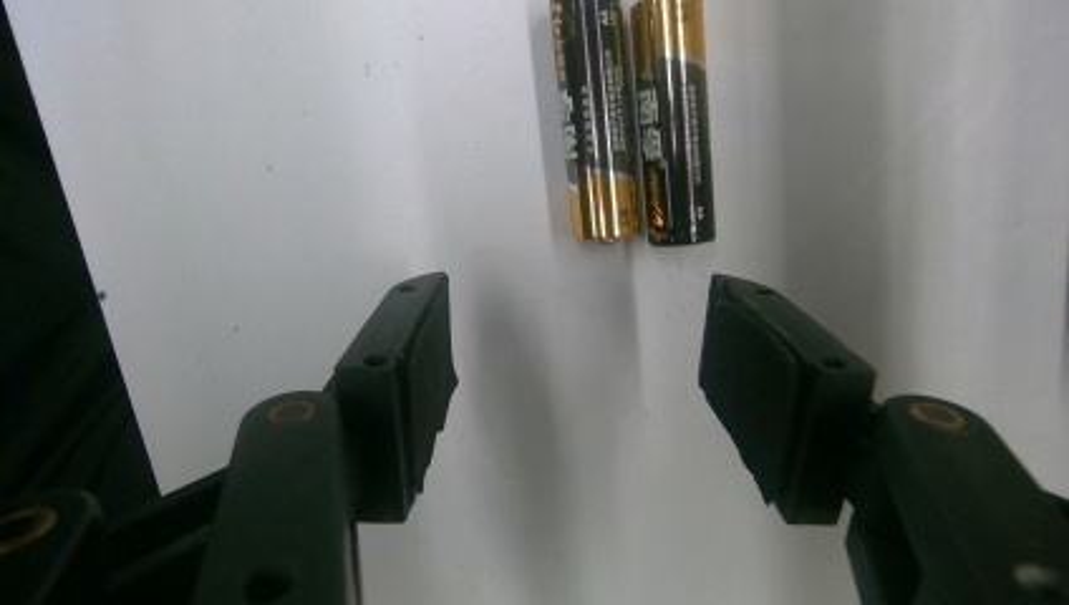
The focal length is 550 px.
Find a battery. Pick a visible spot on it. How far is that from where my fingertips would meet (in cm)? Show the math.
Where the fingertips would meet: at (576, 334), depth ≈ 11.2 cm
Battery: at (611, 220), depth ≈ 11.1 cm
Ahead = object depth - fingertip depth = 11.1 - 11.2 = -0.1 cm
Right of the fingertips ≈ 0.7 cm
Down from the fingertips ≈ -2.3 cm
Total distance = √(ahead² + right² + down²) = √((-0.1)² + 0.7² + (-2.3)²) = 2.4 cm
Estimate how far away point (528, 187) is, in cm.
12.2
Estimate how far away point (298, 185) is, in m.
0.120
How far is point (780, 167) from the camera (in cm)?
12.3
